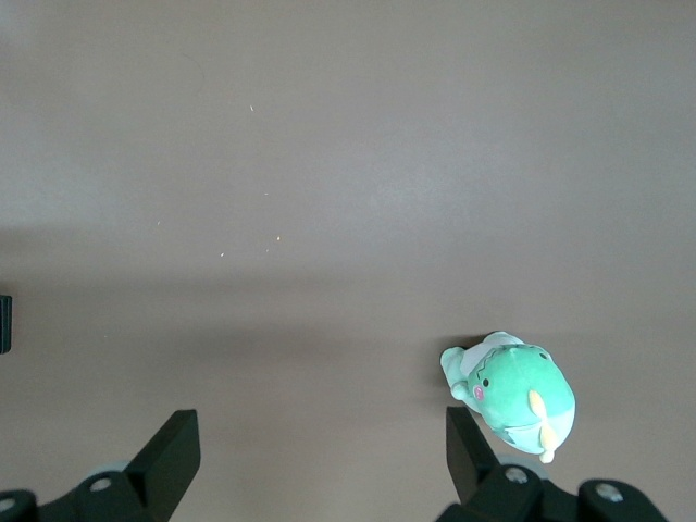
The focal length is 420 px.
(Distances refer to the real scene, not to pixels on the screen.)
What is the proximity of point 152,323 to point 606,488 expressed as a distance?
0.605 metres

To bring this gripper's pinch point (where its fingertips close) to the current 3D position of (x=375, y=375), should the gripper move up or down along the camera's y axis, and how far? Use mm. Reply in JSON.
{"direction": "down", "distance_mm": 102}

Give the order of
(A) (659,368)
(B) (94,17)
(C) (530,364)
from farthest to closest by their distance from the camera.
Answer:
(A) (659,368)
(B) (94,17)
(C) (530,364)

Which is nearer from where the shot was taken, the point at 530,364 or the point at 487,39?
the point at 530,364

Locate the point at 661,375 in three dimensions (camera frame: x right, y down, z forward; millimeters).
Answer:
(447, 163, 599)

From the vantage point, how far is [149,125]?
570mm

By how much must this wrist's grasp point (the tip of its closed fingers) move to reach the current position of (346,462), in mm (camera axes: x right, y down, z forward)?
(5, 233, 450)

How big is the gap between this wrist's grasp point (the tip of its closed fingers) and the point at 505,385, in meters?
0.320

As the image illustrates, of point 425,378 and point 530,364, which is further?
point 425,378

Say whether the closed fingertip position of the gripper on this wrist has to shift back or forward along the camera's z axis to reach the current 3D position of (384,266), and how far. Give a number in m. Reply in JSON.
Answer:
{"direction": "forward", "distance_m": 0.424}

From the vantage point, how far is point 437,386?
60.2cm

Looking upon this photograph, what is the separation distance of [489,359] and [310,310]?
251 mm

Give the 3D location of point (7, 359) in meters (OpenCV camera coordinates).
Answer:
(-0.495, 0.139, 0.601)

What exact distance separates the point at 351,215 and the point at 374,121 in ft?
0.431

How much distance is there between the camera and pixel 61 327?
0.596 meters

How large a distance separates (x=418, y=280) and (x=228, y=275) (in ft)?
0.868

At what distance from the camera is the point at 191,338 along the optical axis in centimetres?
59.7

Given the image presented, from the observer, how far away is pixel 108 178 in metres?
0.577

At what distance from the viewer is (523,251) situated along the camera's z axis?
0.584 metres

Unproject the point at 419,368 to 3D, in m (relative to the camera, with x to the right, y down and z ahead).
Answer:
(0.098, 0.150, 0.600)

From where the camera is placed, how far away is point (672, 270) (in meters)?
0.585

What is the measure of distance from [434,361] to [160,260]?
1.352 feet

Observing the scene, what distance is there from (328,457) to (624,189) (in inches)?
22.20

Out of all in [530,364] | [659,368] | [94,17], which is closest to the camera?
[530,364]

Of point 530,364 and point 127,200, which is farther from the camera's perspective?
point 127,200

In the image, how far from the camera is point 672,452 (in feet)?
1.998

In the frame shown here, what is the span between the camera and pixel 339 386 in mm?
603
